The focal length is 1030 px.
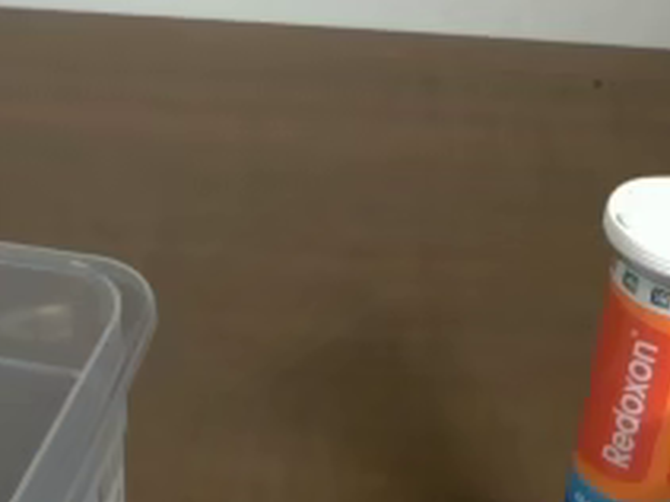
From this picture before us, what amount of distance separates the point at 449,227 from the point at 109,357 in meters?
0.243

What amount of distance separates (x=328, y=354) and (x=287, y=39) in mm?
276

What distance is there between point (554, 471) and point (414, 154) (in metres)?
0.202

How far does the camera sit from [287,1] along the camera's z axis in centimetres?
61.0

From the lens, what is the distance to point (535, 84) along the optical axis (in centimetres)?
56.1

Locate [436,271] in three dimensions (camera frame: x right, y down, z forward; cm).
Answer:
(4.1, 0.8, 41.7)

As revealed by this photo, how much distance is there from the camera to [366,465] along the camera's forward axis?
33.2 centimetres

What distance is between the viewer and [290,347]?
0.377 meters

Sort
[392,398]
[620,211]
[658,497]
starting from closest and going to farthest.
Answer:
[620,211]
[658,497]
[392,398]

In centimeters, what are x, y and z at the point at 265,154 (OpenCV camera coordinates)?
(-3.3, -4.7, 49.0)

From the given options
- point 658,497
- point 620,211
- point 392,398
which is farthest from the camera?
point 392,398

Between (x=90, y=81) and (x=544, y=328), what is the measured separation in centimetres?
28.8

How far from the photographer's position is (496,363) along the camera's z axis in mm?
373

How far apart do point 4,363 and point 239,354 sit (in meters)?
0.123

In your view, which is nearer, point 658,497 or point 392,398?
point 658,497

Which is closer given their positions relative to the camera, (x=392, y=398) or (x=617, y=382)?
(x=617, y=382)

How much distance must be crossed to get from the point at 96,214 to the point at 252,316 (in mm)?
98

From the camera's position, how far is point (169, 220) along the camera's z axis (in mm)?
443

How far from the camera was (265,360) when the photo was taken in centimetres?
37.2

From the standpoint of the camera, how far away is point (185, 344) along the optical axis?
0.377 metres

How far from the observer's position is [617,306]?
0.667 ft

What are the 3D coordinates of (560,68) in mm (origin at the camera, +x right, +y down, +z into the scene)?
(129, -104, 577)
